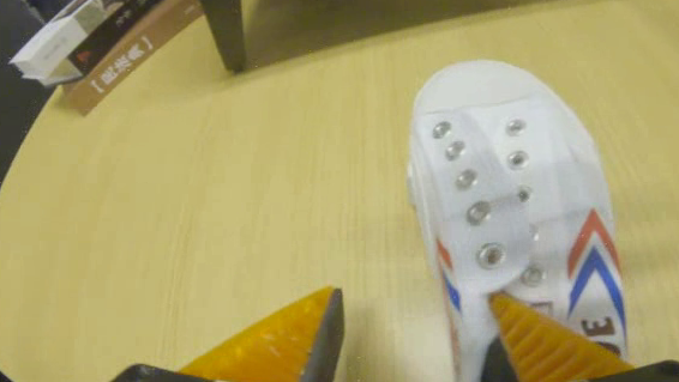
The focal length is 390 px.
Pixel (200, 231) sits 229 mm from the camera.
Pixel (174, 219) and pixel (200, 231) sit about 28 mm from each other.
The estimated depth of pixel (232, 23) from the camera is 275 mm.
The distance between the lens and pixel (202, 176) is 256 mm.
